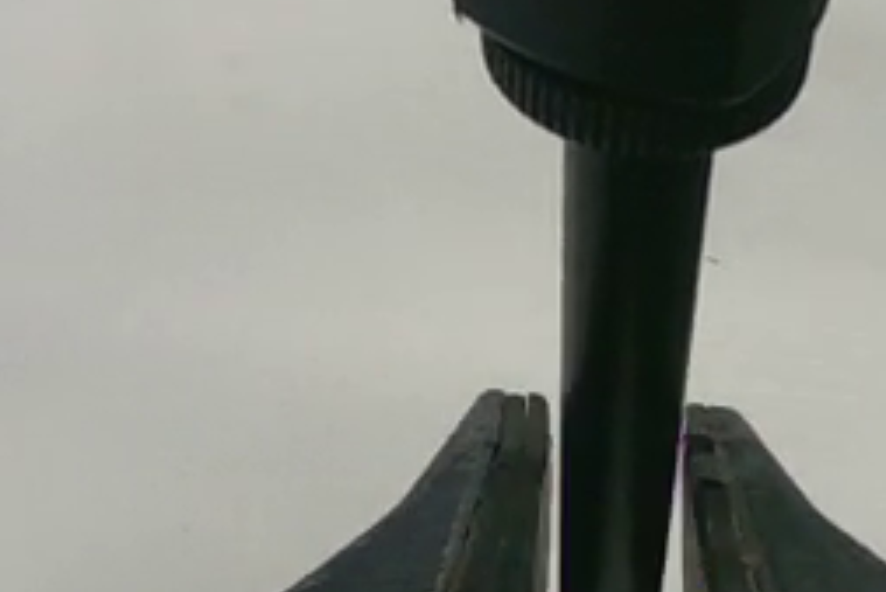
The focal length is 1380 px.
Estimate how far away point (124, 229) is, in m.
0.45
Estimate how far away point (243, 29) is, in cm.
52.2
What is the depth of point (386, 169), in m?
0.48
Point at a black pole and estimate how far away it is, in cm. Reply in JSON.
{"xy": [628, 208], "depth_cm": 10.7}
